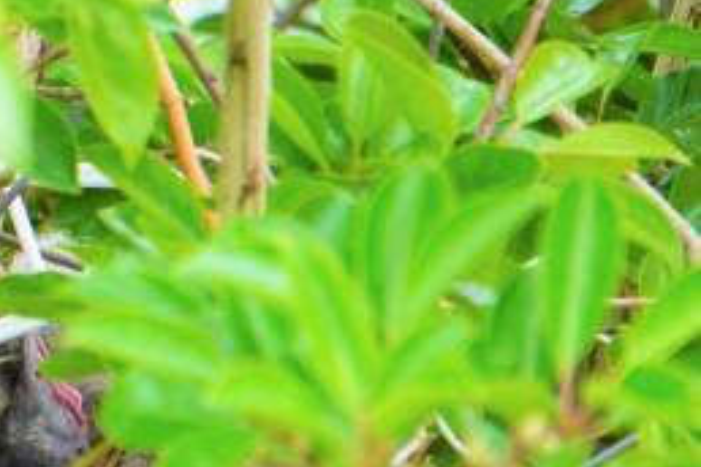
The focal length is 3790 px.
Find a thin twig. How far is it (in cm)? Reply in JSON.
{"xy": [177, 120], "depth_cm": 131.3}
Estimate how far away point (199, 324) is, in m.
1.048
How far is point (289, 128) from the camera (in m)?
1.310
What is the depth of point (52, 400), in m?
1.548
